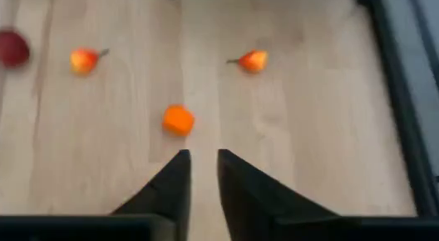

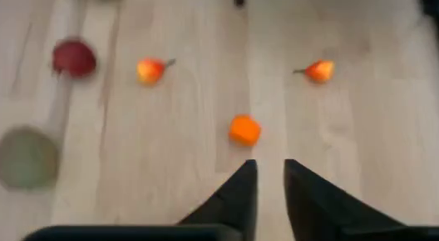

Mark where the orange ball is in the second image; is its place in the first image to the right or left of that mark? left
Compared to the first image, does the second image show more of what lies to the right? no
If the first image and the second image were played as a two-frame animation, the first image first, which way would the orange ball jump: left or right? right
